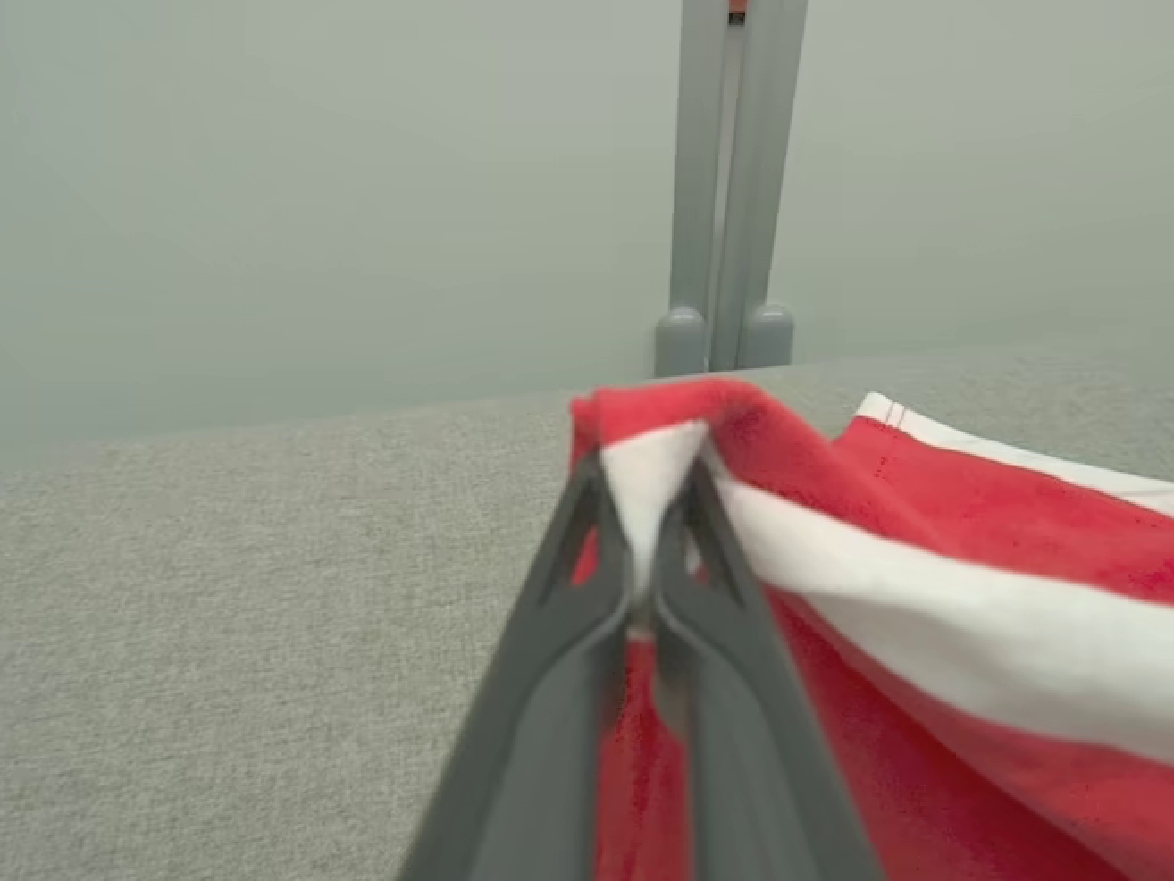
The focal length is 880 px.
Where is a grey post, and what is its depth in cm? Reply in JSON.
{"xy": [729, 83], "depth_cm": 58.3}
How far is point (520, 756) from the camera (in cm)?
6.6
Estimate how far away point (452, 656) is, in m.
0.242
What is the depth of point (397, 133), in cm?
56.1
